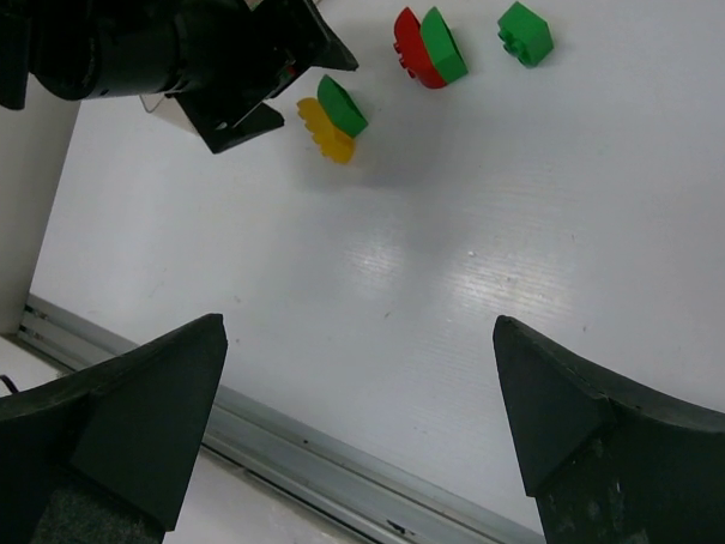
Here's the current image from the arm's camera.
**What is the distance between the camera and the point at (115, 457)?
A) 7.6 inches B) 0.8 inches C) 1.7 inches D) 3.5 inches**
D

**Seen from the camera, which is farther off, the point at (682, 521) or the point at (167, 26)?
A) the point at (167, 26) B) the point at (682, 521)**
A

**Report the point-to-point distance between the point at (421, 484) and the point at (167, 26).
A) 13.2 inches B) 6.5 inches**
A

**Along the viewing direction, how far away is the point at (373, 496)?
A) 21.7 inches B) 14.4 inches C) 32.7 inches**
B

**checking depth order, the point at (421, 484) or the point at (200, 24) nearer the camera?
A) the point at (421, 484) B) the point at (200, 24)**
B

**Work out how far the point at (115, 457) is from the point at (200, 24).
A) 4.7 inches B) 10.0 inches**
B

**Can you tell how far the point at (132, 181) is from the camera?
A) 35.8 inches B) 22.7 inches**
B

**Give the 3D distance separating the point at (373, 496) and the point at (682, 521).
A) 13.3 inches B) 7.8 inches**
A

